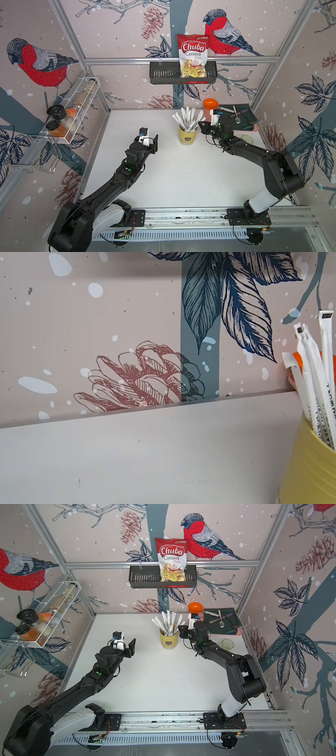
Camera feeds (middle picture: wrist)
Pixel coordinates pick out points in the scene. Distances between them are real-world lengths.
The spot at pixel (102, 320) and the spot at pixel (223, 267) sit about 23.9 cm from each other.
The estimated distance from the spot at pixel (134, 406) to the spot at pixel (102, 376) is 9.0 cm.
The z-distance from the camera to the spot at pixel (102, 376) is 54.4 cm.
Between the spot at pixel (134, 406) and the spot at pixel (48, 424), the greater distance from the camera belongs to the spot at pixel (134, 406).
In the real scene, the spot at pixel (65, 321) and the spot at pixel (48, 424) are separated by 17.3 cm, point to point.
